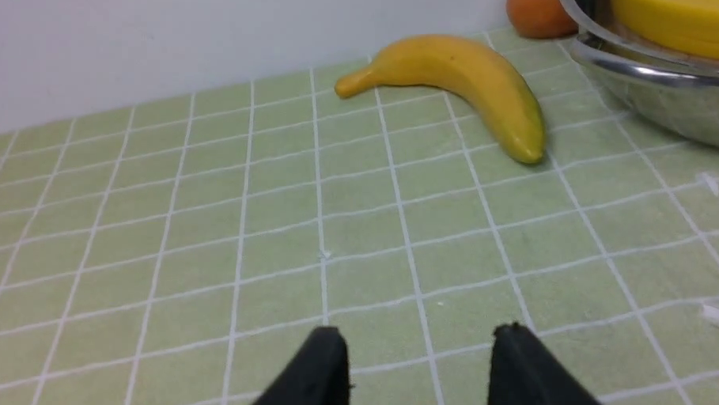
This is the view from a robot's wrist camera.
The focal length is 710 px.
Question: How far into the scene is point (331, 312), counting from the camera (inches)? Answer in JSON.
Answer: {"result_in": 13.5}

Question: Please identify which of point (487, 206) and point (231, 66) is nearest the camera. Answer in JSON.
Answer: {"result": "point (487, 206)"}

Question: Camera-to-point (33, 308) range (inches)? Answer in JSON.
Answer: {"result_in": 15.3}

Question: How far does the camera sit from point (565, 234) (inches)? Answer in JSON.
Answer: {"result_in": 14.0}

Question: What's the depth of point (569, 184) in this frame (inches)? Answer in JSON.
Answer: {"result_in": 15.2}

